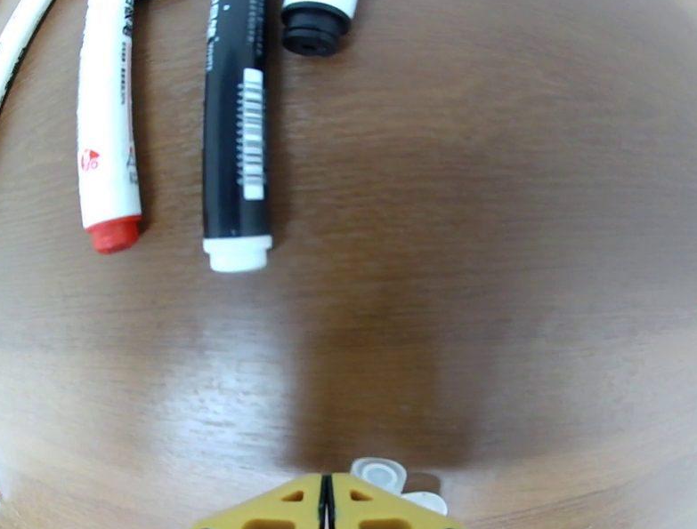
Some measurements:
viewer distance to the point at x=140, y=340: 4 inches
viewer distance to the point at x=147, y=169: 3 inches
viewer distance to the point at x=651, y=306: 3 inches
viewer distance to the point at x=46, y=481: 4 inches
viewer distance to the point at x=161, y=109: 3 inches
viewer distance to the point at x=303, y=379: 4 inches
